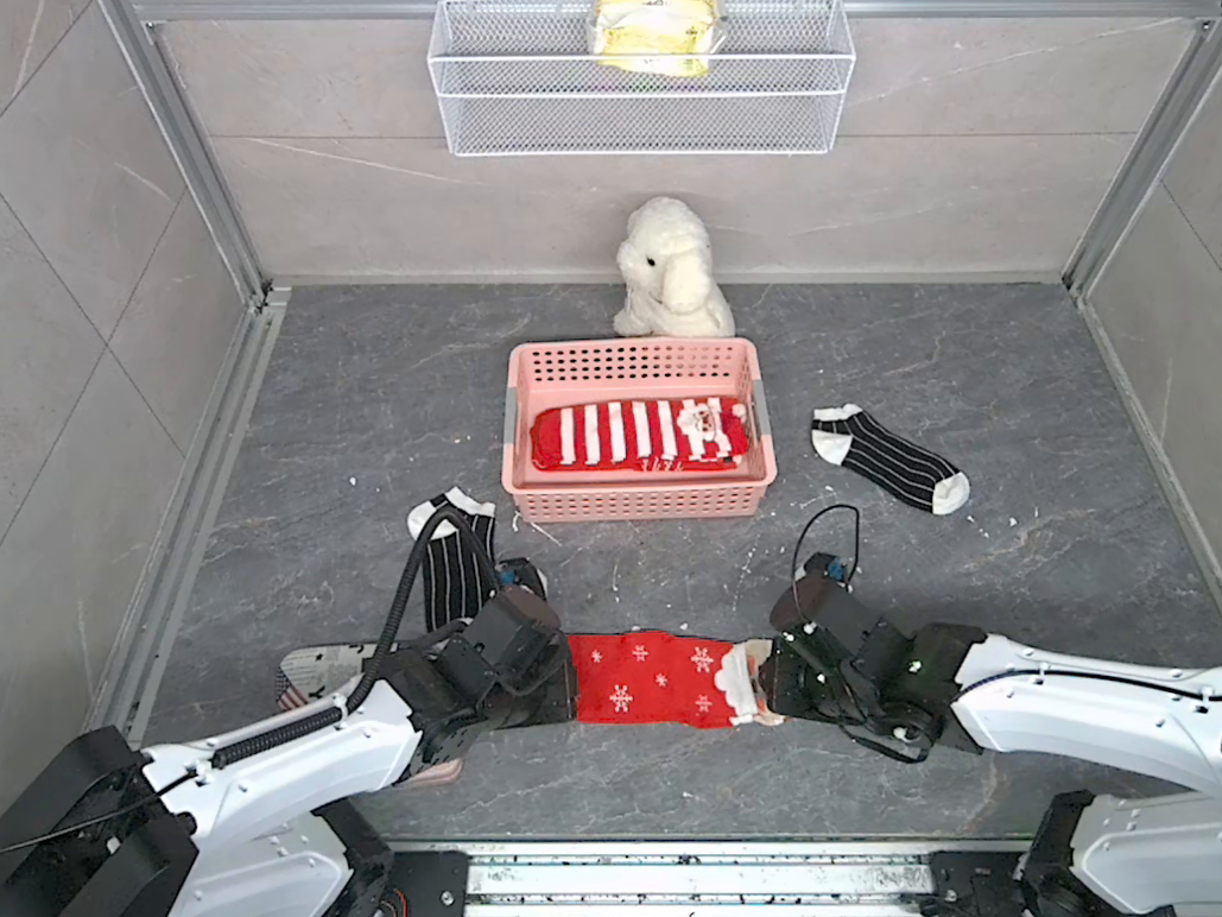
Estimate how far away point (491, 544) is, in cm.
97.2
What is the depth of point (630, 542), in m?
0.974
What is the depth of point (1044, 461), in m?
1.050
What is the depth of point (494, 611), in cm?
67.7
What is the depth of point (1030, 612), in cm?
92.8
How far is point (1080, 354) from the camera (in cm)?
115.3
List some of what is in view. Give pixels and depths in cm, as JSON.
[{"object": "red white santa sock", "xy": [638, 435], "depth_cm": 102.2}, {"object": "white plush toy", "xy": [663, 260], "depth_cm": 99.5}]
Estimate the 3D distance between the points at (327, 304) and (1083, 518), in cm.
100.4
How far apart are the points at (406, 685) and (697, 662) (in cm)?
33.9
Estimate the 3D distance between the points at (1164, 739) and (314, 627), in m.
0.766
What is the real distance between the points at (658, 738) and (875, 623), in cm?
28.6
